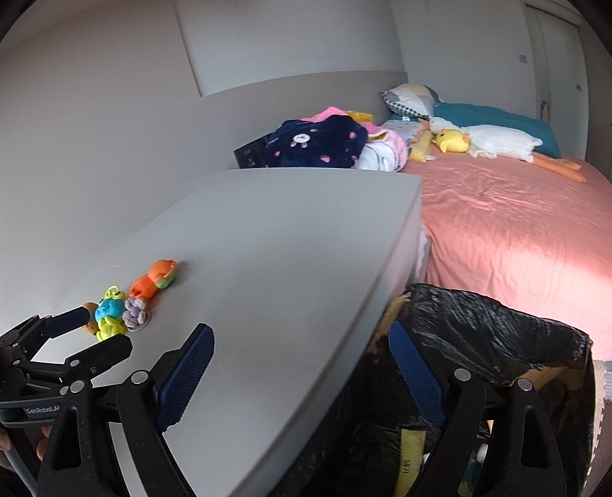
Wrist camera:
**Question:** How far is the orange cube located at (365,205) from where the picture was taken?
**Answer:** Not in this picture

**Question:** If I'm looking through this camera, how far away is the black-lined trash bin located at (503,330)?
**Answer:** ~0.233 m

